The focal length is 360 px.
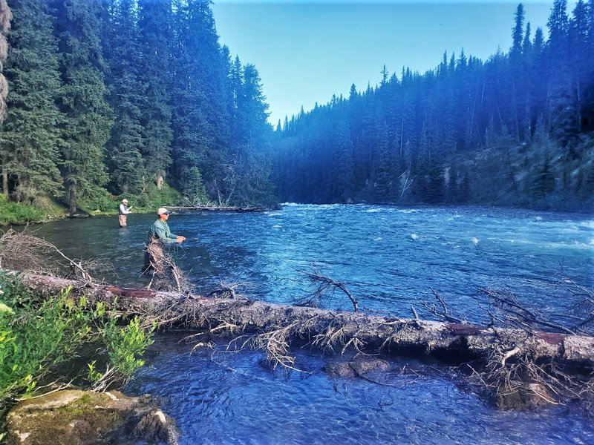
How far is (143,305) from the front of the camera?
705 cm

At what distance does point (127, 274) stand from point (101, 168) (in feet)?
73.5

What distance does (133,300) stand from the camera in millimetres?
7129

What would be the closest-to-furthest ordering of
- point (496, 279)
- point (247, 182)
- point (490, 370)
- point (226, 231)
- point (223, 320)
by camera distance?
point (490, 370), point (223, 320), point (496, 279), point (226, 231), point (247, 182)

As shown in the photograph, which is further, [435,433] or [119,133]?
[119,133]

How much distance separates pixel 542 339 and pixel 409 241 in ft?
44.9

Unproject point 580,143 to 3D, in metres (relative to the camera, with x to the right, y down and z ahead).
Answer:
(37.98, -10.60, 47.88)

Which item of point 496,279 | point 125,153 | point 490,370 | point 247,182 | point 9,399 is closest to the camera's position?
point 9,399

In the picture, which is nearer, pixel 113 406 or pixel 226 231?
pixel 113 406

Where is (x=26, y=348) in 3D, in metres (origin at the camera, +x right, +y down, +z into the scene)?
(-3.14, 1.46, 4.14)

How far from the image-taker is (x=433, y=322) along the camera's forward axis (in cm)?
621

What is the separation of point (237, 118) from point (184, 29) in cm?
1405

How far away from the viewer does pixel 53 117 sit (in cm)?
2473

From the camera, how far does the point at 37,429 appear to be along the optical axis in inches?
141

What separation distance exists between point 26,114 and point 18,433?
25952 mm

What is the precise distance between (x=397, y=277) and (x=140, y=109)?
3850 centimetres

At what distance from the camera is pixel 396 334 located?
604 centimetres

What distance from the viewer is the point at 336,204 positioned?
2623 inches

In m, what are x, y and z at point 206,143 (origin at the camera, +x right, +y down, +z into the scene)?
(-11.69, -10.25, 46.28)

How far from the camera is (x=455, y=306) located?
865 cm

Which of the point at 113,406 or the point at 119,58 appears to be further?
the point at 119,58

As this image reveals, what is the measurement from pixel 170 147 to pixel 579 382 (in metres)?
43.6

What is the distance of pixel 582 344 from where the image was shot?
523 centimetres
